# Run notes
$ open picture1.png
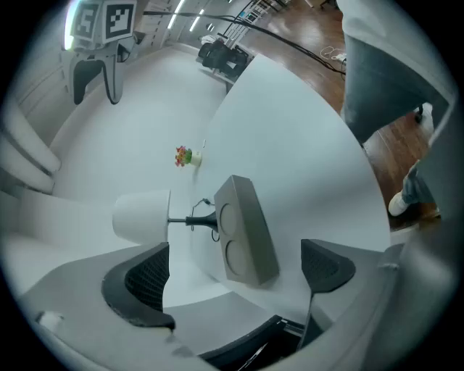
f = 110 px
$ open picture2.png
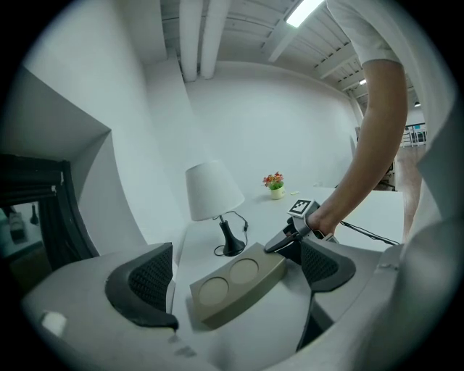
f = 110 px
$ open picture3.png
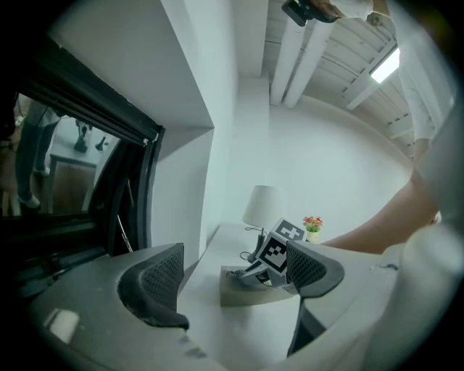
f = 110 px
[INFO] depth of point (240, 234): 0.796 meters
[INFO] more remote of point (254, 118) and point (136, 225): point (254, 118)
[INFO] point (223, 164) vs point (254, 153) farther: point (254, 153)
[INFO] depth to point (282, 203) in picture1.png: 0.236 meters
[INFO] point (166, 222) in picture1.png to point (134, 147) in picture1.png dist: 1.172 meters
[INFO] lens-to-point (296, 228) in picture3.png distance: 0.195 meters
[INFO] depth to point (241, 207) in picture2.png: 0.891 meters
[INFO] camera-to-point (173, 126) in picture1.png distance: 1.161 meters
